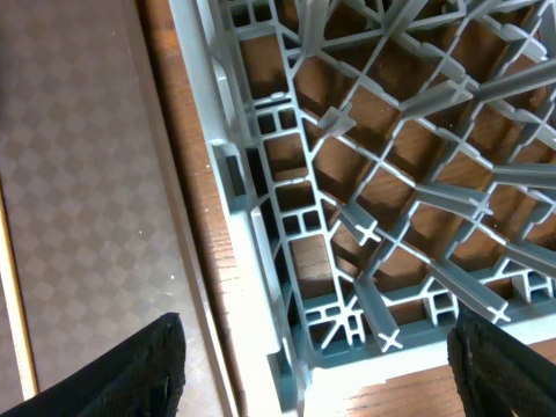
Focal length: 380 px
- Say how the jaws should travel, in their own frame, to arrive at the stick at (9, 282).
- 21 cm left; 8 cm down; 14 cm forward
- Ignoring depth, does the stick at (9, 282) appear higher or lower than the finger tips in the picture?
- Higher
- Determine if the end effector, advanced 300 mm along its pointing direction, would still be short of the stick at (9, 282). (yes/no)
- No
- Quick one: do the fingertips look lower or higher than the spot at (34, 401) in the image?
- Higher
